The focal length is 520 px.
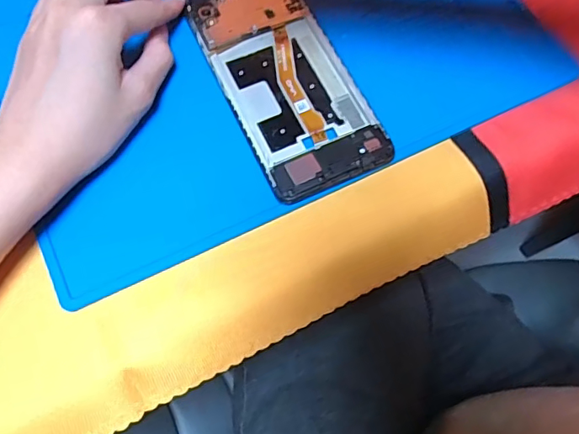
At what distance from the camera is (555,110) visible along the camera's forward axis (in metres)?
0.30

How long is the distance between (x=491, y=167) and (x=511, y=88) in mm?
52

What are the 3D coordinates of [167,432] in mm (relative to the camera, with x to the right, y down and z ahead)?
(-120, 212, 509)

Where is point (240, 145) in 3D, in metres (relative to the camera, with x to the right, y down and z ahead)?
(-0.028, -0.040, 0.285)

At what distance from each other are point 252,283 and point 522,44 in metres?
0.22

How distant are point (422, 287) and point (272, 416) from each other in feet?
0.49

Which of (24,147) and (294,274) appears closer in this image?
(24,147)

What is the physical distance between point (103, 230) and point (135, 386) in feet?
0.27

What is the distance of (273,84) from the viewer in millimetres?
297

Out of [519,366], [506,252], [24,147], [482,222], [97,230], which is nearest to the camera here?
[24,147]

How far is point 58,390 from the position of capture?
0.24 metres

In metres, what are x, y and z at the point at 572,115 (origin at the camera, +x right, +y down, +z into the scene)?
(0.166, -0.060, 0.307)

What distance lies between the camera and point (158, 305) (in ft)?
0.83

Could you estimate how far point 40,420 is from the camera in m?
0.24

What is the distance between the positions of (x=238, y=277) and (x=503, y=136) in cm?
17.2

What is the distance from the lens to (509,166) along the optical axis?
29.8cm

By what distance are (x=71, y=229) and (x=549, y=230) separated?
0.98 m

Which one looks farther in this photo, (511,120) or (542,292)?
(542,292)

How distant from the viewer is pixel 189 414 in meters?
0.53

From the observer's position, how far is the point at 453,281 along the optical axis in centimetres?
49.1

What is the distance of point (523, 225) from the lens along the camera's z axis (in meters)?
1.07

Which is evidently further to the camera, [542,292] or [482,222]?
[542,292]

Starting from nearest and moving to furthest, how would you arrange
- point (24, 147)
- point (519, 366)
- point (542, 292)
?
point (24, 147) < point (519, 366) < point (542, 292)
